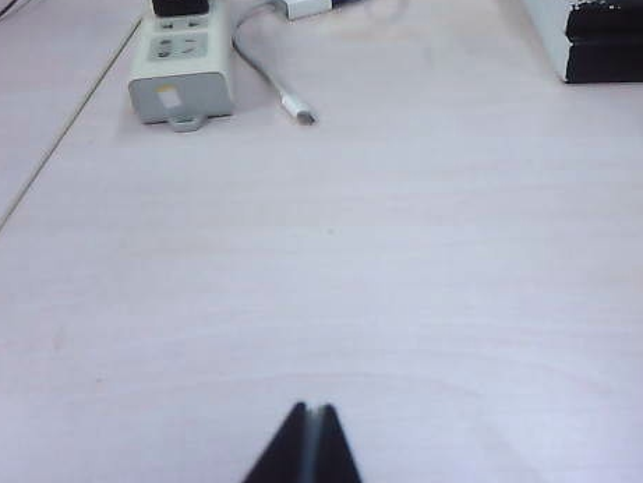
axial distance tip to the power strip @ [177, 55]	29.1 centimeters
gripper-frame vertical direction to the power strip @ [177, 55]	down
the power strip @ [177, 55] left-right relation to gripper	left
